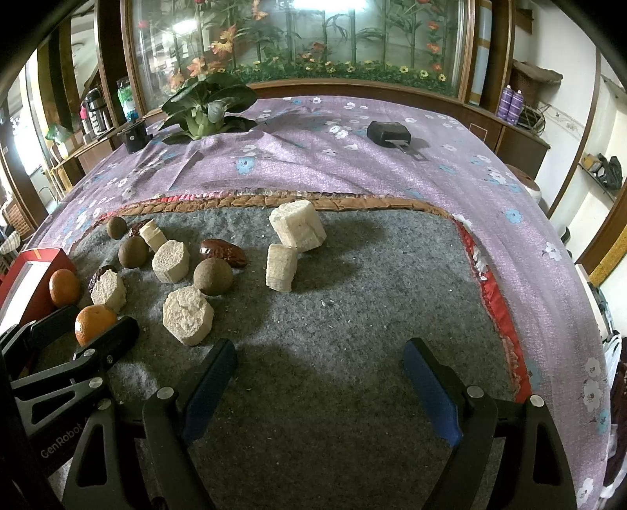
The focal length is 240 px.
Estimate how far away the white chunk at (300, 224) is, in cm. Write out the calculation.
Real size: about 2.6 cm
Opposite edges: (278, 236), (318, 216)
Size in pixels = sqrt((318 - 278)^2 + (236 - 216)^2) = 45 px
Depth = focal length * real size / size in pixels = 240 * 2.6 / 45 = 13.9 cm
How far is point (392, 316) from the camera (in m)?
0.126
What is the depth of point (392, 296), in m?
0.133
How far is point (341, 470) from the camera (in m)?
0.081
